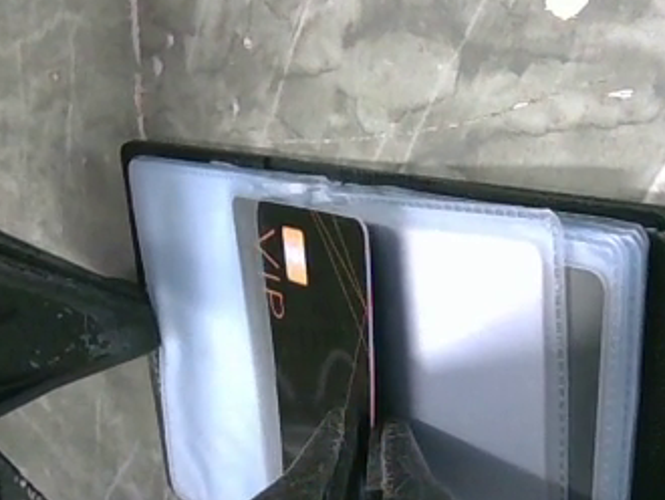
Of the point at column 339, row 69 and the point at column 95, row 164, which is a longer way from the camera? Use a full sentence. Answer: Between the point at column 339, row 69 and the point at column 95, row 164, the more distant from the lens is the point at column 95, row 164.
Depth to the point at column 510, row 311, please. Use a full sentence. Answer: Measured from the camera, the point at column 510, row 311 is 12.5 centimetres away.
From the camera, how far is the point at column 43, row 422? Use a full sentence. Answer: The z-distance from the camera to the point at column 43, row 422 is 31.8 centimetres.
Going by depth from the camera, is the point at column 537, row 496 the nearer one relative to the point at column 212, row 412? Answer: yep
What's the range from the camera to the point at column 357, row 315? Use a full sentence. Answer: Along the camera's viewing axis, the point at column 357, row 315 is 15.1 centimetres out.
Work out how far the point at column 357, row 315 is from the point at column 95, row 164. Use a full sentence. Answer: The direct distance between the point at column 357, row 315 and the point at column 95, row 164 works out to 11.5 centimetres.
